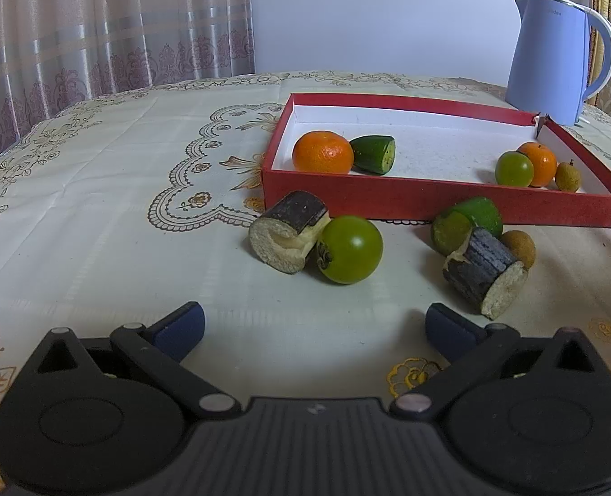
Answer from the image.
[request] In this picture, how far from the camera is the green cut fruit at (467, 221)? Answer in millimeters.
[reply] roughly 165 mm
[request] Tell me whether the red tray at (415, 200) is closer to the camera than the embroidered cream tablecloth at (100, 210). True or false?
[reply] true
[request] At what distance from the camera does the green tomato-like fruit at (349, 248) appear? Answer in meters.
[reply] roughly 0.155 m
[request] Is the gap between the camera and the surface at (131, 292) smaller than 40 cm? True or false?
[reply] true
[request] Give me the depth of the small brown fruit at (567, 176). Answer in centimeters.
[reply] roughly 22.3 cm
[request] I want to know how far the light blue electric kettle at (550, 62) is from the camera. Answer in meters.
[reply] roughly 0.372 m
